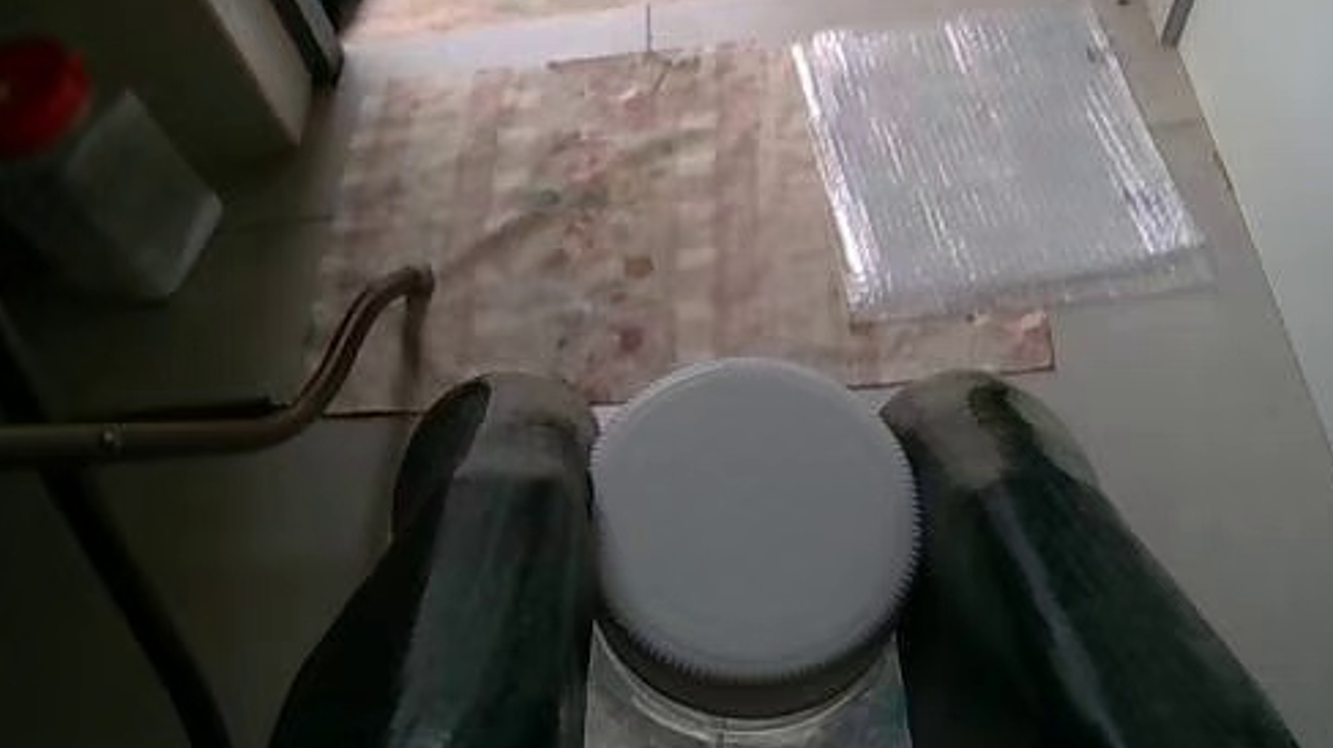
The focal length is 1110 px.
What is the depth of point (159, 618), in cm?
65.3
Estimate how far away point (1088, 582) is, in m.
0.065
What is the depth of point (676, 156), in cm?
103.1
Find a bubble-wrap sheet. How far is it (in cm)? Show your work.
Location: (992, 173)
Opposite edges: (824, 181), (1152, 141)
Size in pixels = sqrt((1152 - 824)**2 + (181 - 141)**2) = 330 px
Real size ~ 28.6 cm
Depth = focal length * real size / size in pixels = 1110 * 28.6 / 330 = 96.2 cm
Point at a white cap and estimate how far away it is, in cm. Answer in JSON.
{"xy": [755, 500], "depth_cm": 8.3}
